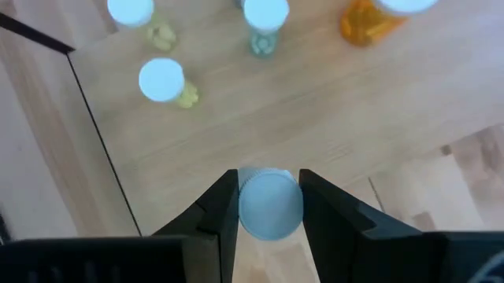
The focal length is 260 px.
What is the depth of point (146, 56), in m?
0.215
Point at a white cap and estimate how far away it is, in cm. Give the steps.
Location: (161, 81)
Opposite edges: (138, 79), (184, 79)
Size in the image = 184 - 138 = 46 px
Actual size ≈ 2.7 cm
Distance = focal length × actual size / size in the image = 260 × 2.7 / 46 = 15.3 cm
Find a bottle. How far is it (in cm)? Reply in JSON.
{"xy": [372, 18], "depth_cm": 18.5}
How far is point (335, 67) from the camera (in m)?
0.211
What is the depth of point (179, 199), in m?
0.215
